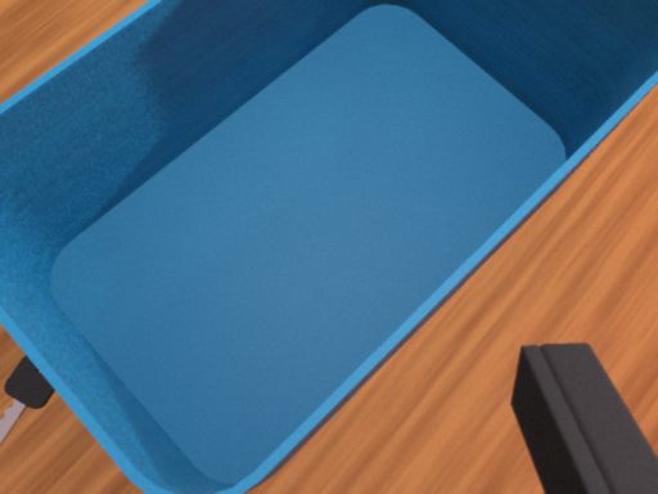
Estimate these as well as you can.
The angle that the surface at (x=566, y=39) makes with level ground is 90 degrees.
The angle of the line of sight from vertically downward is 19 degrees.
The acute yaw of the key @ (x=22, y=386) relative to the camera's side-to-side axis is 62 degrees.
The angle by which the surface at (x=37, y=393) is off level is 0 degrees.
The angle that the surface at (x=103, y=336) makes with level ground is 0 degrees.
